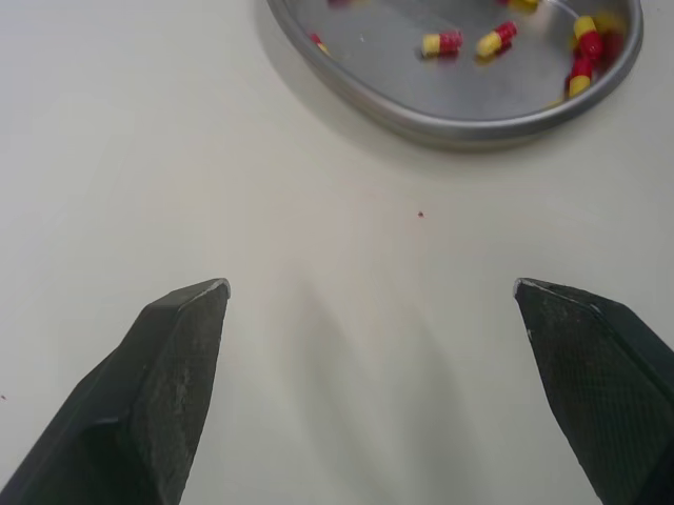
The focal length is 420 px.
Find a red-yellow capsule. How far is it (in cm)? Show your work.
Pixel: (436, 44)
Endpoints: (422, 46), (462, 41)
Size in pixels = √((462 - 422)² + (46 - 41)²) = 40 px
Physical size ≈ 1.7 cm
Distance = focal length × physical size / size in pixels = 420 × 1.7 / 40 = 17.9 cm
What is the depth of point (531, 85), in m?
0.169
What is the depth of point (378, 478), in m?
0.133
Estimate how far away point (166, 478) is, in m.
0.063
